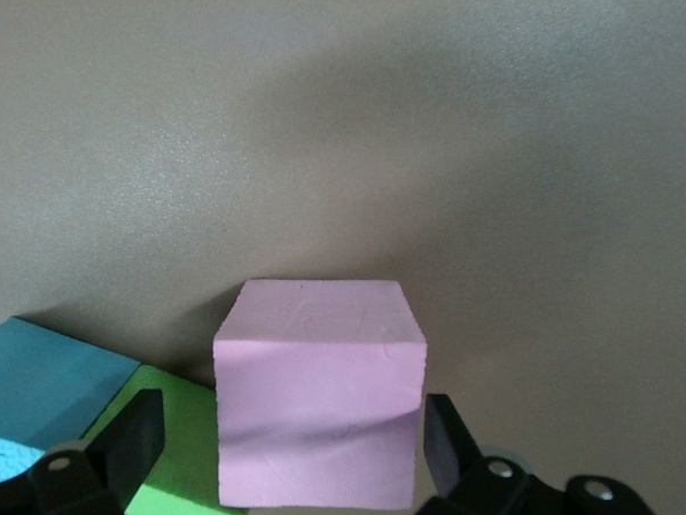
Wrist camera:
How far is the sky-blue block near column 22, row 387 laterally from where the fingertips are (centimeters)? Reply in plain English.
Laterally, the sky-blue block near column 22, row 387 lies away from the gripper tips by 9.6 centimeters left.
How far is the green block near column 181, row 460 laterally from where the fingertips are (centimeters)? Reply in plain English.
Laterally, the green block near column 181, row 460 lies away from the gripper tips by 3.9 centimeters left.
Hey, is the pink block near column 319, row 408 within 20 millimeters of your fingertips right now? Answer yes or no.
No
